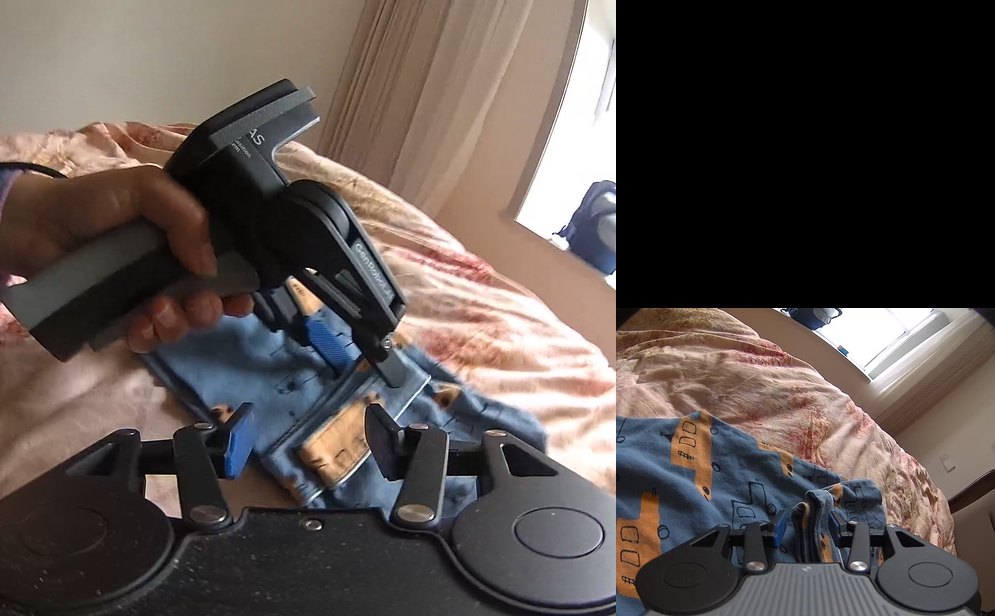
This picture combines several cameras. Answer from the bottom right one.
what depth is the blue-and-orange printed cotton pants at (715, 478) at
Looks like 5.6 inches.

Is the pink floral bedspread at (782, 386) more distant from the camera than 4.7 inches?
yes

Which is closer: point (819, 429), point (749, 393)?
Point (749, 393).

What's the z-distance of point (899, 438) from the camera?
Close to 64.9 inches.

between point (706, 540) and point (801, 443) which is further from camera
It would be point (801, 443).

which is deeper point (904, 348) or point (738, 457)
That's point (904, 348).

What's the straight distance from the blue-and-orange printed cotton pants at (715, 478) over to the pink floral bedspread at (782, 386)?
About 7.3 inches, straight-line.

